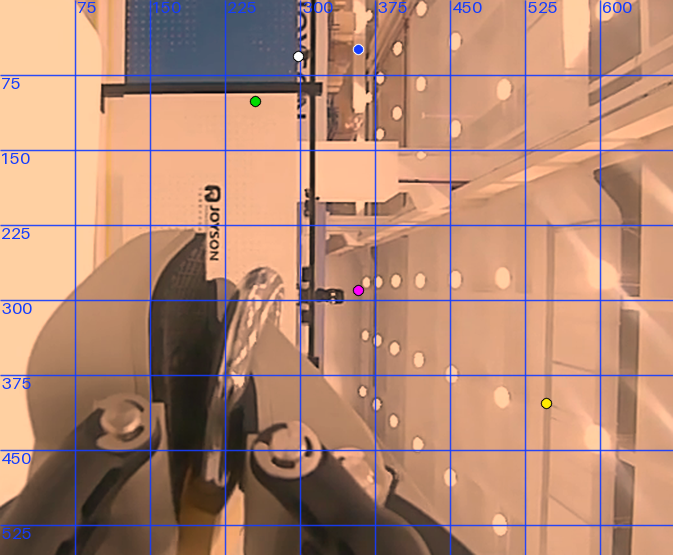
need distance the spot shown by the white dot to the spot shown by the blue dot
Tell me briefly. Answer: About 21.5 ft apart.
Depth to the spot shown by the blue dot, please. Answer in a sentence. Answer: That's 30.8 ft.
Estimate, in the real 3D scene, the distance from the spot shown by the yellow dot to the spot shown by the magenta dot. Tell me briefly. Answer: About 10.2 ft, straight-line.
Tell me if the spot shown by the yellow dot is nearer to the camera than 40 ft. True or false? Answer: True
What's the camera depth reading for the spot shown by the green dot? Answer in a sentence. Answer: The depth is 10.6 ft.
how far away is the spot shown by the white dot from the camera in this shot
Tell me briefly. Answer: Estimated at 10.6 ft.
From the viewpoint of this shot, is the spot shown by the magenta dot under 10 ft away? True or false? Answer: False
